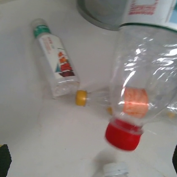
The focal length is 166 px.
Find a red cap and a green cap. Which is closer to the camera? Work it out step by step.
Red cap: pixel (122, 135), depth ≈ 14.3 cm
Green cap: pixel (41, 30), depth ≈ 37.2 cm
Depths: 14.3 < 37.2
Closer to the camera: red cap
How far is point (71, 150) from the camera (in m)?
0.301
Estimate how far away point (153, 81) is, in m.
0.133
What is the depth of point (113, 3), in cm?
42.3
